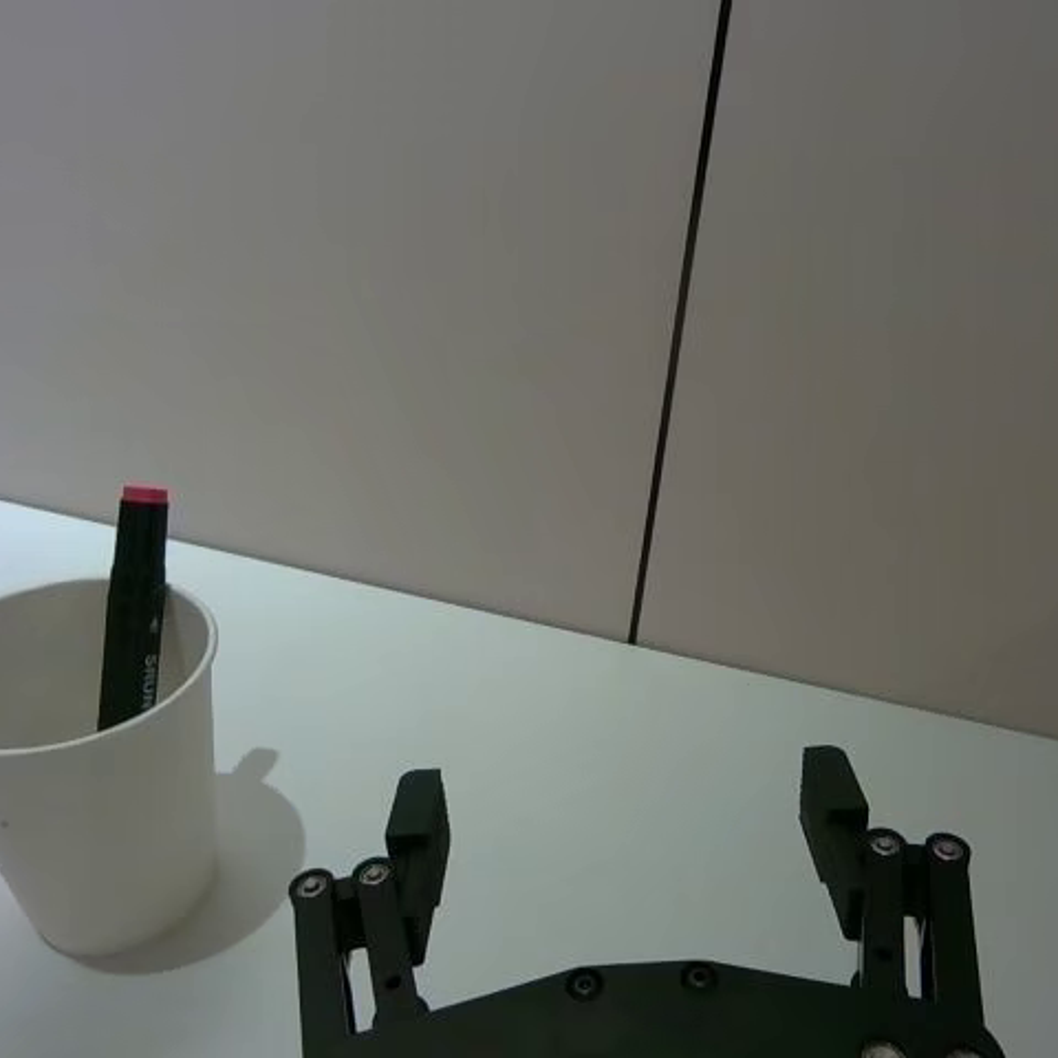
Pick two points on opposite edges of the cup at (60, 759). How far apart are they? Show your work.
Physical size ≈ 13.1 cm
Edge pixels: (60, 583), (60, 951)
Apparent size = 951 - 583 = 368 px
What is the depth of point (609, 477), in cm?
45.6
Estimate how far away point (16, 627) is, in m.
0.297
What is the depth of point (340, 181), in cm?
41.3
